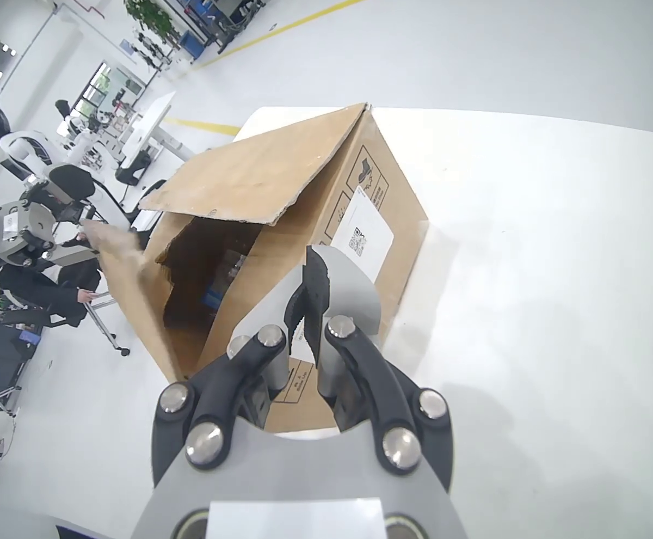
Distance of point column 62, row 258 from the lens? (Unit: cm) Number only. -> 26.5
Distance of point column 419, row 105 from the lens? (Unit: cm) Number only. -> 120.4
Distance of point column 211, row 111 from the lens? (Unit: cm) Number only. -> 291.9
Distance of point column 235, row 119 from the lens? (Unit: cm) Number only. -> 238.7
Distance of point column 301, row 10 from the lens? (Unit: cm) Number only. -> 262.1
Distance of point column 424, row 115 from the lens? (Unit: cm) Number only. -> 35.6
